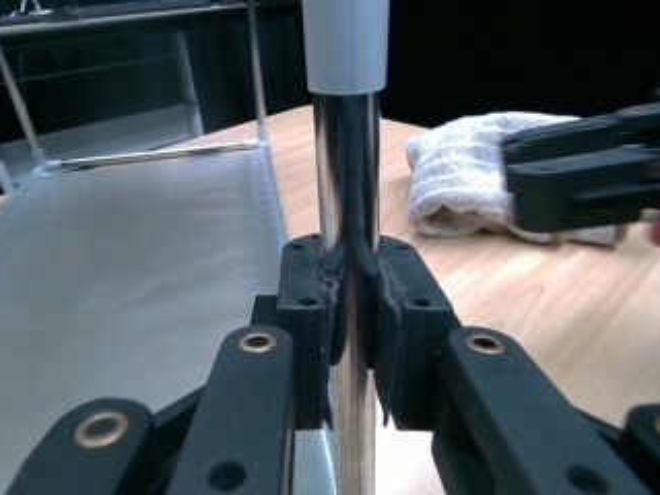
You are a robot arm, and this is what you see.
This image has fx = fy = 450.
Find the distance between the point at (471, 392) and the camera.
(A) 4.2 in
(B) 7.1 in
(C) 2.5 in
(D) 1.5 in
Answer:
C
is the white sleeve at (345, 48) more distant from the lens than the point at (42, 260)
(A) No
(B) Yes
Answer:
A
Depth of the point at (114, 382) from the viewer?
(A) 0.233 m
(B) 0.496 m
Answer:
A
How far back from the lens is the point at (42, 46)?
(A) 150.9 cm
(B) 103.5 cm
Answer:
B
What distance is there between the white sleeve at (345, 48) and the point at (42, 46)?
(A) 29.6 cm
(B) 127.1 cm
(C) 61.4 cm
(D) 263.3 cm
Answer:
B
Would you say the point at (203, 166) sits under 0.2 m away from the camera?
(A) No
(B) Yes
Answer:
A
